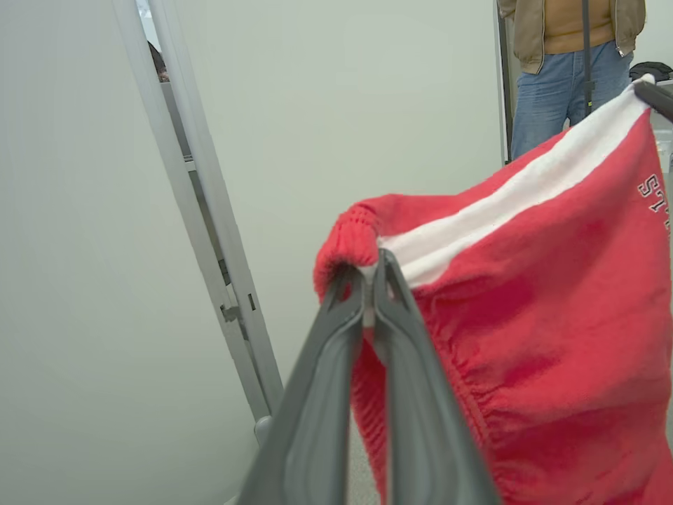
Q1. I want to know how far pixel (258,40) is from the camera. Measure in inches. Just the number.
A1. 21.8

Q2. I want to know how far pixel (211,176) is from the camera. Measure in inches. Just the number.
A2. 21.3

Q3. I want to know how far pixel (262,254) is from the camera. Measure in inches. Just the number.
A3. 24.0

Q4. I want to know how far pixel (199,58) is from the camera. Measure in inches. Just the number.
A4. 20.1

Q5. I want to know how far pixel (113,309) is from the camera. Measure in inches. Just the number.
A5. 19.8

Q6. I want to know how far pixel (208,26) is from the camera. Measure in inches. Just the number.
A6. 20.1

